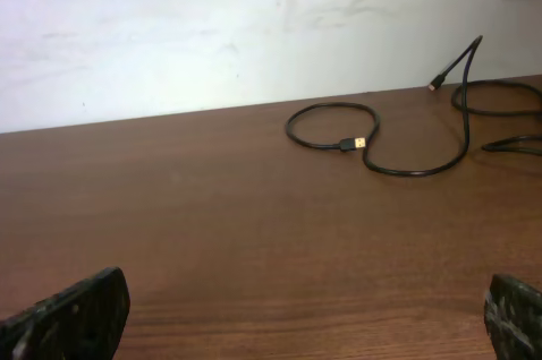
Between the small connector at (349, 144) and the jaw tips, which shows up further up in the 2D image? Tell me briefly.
In the 2D image, the small connector at (349, 144) appears further up.
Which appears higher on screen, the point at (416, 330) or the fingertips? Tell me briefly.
The fingertips are higher in the 2D image.
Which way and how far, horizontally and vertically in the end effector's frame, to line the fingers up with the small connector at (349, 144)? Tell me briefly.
It's 4.9 cm to the right and 11.3 cm down.
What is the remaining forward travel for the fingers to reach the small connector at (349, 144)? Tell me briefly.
About 36.5 cm along the axis.
